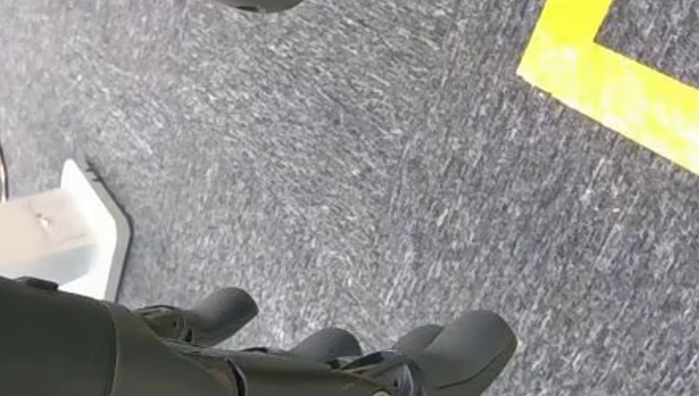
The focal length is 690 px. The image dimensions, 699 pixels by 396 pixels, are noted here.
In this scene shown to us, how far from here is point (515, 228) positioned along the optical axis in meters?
0.657

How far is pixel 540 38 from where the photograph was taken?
2.025 feet

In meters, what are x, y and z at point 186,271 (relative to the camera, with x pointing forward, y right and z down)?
(1.075, -0.258, 0.114)

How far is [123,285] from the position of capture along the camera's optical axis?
1.231m

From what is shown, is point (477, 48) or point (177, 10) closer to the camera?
point (477, 48)

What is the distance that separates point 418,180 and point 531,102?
0.155 m

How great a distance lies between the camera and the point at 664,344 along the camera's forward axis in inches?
22.46

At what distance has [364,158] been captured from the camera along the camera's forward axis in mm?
784

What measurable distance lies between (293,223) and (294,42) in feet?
0.754

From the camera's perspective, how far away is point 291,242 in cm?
88.9

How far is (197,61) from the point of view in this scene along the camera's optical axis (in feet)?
3.276

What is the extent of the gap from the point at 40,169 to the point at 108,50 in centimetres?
41.1

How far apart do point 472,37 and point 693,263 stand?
0.925 feet

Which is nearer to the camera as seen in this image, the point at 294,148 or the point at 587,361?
the point at 587,361

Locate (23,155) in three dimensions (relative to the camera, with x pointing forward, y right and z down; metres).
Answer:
(1.518, -0.742, -0.098)

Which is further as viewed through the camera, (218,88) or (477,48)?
(218,88)

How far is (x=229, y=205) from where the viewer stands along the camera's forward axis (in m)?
0.976

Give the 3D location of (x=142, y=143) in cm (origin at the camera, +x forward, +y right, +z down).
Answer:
(113.6, -35.0, -9.1)

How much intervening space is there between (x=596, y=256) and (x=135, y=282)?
2.766 ft

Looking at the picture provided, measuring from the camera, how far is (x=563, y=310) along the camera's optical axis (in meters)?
0.632

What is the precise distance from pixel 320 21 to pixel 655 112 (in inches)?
15.97
